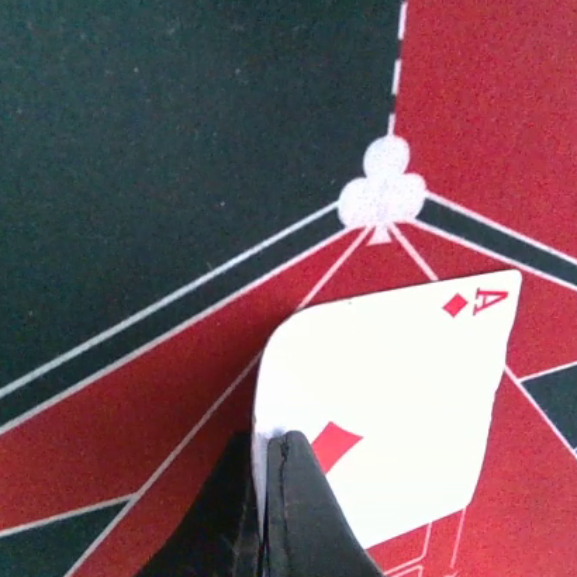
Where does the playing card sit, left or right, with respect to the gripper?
right
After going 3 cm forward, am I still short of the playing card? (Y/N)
N
